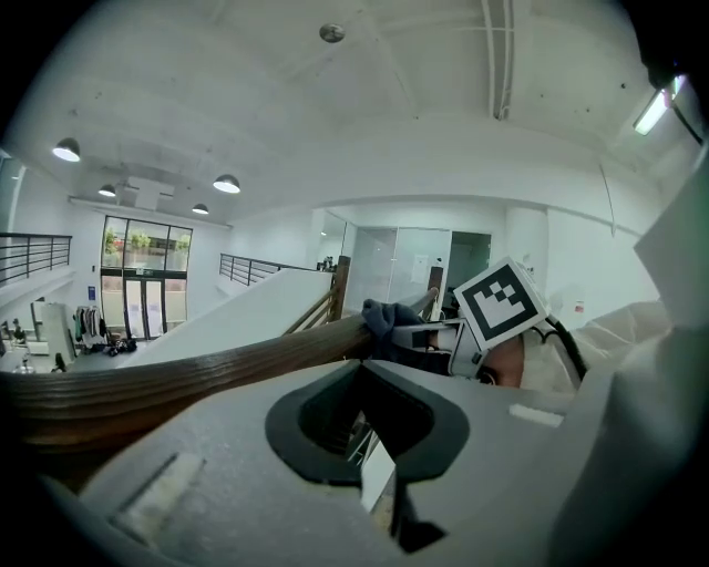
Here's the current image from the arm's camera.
<question>Which is nearest the camera out of the spot at (380, 153) and the spot at (435, 244)?</question>
<answer>spot at (380, 153)</answer>
<question>Which is nearest the camera out of the spot at (304, 226) and the spot at (369, 249)?</question>
<answer>spot at (304, 226)</answer>
<question>Which is nearest the camera out of the spot at (257, 158) and the spot at (325, 175)?</question>
<answer>spot at (325, 175)</answer>
